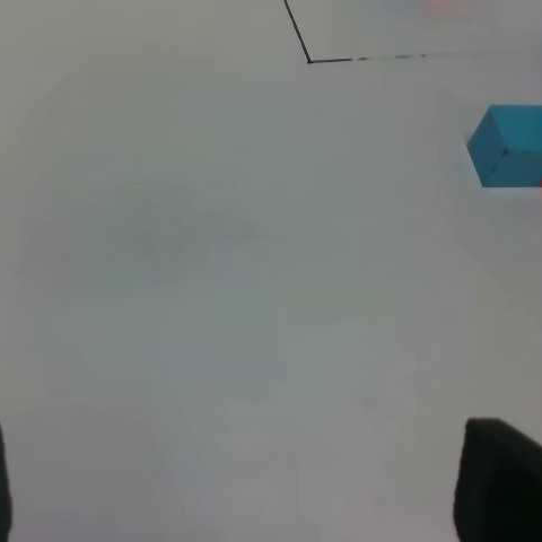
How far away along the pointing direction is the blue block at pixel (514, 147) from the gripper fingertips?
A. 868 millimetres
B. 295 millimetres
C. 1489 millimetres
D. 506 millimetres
B.
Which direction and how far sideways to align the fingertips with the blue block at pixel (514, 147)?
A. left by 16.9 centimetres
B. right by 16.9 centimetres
B.
